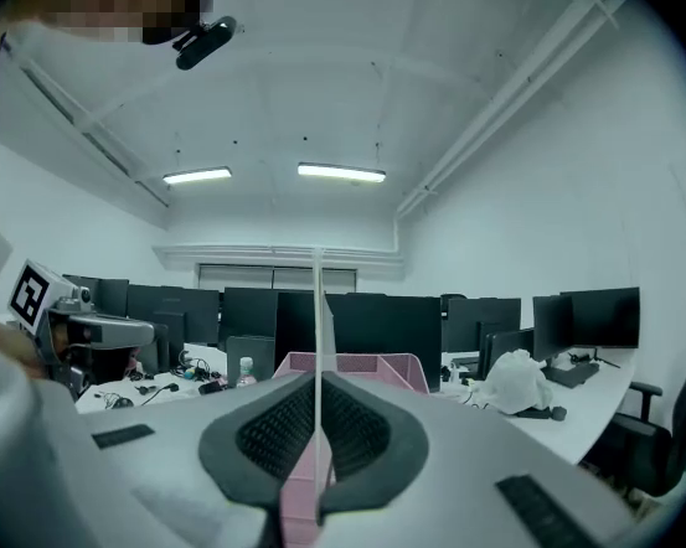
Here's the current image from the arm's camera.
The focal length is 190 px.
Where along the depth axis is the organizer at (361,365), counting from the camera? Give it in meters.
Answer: 0.44 metres.
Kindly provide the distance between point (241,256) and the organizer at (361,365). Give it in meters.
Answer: 3.39 metres.
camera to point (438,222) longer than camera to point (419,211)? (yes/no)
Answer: No.
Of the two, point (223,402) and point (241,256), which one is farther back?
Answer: Point (241,256).
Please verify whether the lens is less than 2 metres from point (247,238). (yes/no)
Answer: No.
